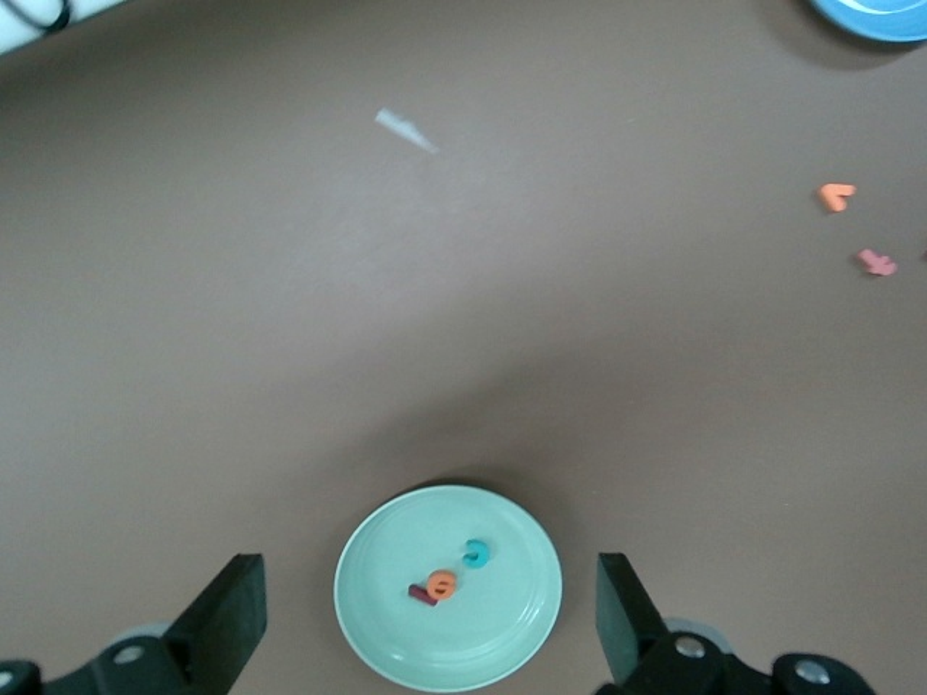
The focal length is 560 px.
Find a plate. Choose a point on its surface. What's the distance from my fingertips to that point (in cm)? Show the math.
Where the fingertips would meet: at (432, 565), depth ≈ 16.4 cm
Plate: at (471, 640), depth ≈ 51.2 cm
Ahead = object depth − fingertip depth = 51.2 − 16.4 = 34.8 cm
Right of the fingertips ≈ 1.4 cm
Down from the fingertips ≈ 20.1 cm
Distance = √(ahead² + right² + down²) = √(34.8² + 1.4² + 20.1²) = 40.2 cm
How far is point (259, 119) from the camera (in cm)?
43.6
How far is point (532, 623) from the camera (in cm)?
50.3
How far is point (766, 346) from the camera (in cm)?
48.8
